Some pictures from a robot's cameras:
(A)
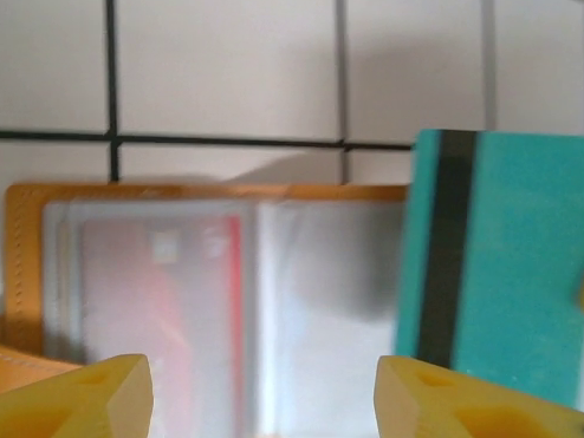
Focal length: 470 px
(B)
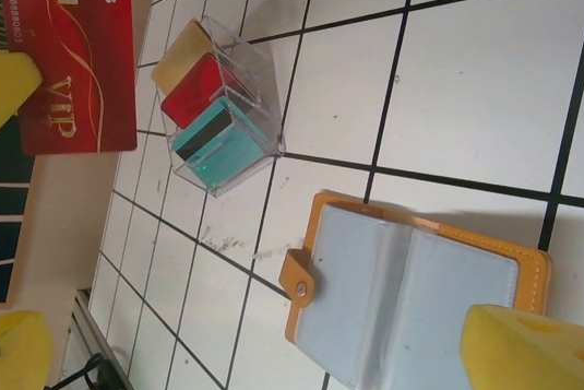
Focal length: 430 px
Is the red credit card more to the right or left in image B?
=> left
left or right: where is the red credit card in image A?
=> left
